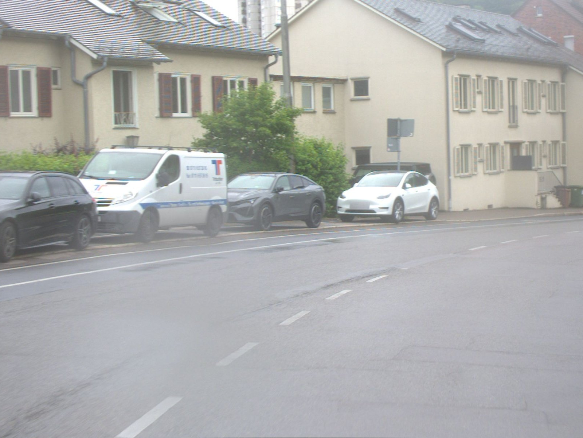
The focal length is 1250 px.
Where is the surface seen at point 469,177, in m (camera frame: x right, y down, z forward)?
(7.30, -1.67, 51.20)

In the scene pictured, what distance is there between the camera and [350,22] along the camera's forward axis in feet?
171

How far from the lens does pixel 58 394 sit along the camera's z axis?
29.4ft

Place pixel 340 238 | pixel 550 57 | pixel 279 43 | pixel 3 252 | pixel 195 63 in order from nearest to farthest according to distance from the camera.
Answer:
pixel 3 252
pixel 340 238
pixel 195 63
pixel 279 43
pixel 550 57

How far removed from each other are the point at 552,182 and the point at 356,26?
531 inches

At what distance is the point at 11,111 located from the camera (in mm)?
35559

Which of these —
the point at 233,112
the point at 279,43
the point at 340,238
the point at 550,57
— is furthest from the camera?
the point at 550,57

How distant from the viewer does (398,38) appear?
167 feet

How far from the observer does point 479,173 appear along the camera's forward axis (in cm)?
5191

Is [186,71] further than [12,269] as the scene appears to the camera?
Yes

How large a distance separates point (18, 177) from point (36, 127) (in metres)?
14.9

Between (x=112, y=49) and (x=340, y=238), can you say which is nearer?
(x=340, y=238)

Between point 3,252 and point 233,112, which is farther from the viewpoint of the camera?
point 233,112

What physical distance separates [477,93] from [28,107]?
22.1m

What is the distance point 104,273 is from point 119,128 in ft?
61.4

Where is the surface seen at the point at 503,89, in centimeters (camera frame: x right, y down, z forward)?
(919, -555, 5414)

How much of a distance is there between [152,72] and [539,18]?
39.6m

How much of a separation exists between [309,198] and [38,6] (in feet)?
36.9

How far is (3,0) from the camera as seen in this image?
37.4 m

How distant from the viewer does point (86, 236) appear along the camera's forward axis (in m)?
22.9

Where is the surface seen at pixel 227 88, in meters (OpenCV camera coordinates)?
(-2.28, -4.59, 44.25)

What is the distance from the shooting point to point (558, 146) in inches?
2342

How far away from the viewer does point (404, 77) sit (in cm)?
5090
